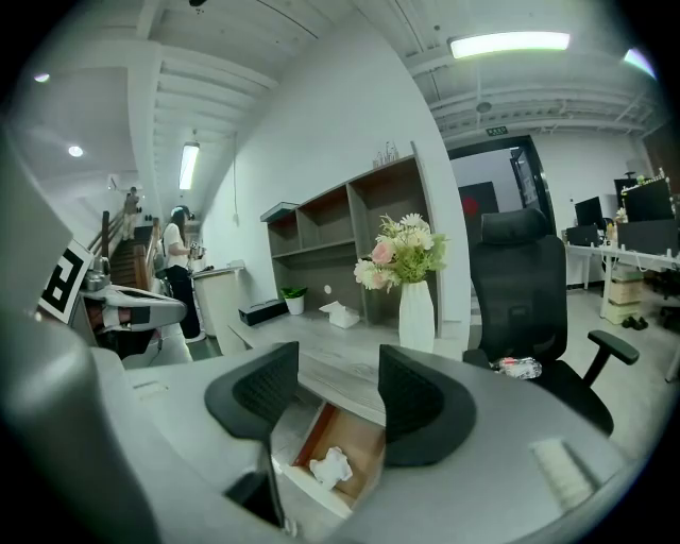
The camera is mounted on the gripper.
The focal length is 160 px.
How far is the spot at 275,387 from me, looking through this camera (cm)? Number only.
6.9
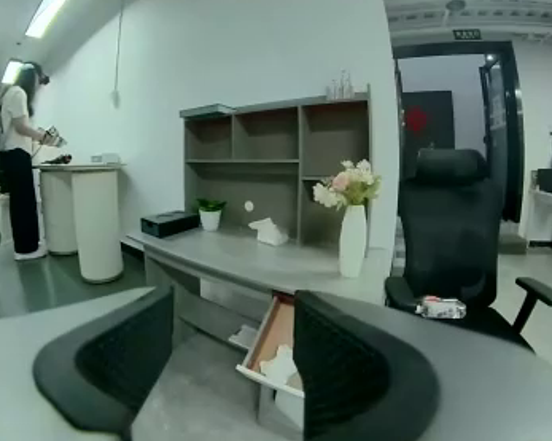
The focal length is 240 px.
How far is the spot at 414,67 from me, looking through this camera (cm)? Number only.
294.4
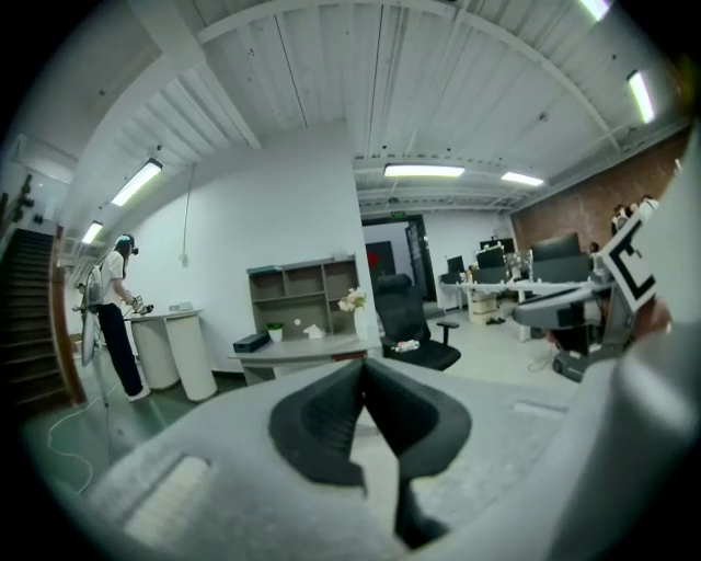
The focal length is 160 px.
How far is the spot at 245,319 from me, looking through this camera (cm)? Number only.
128.0
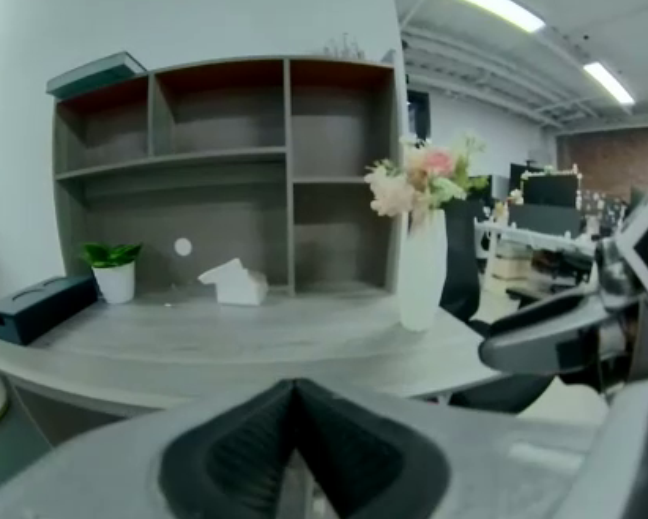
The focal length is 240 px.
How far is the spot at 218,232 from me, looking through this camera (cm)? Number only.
58.3
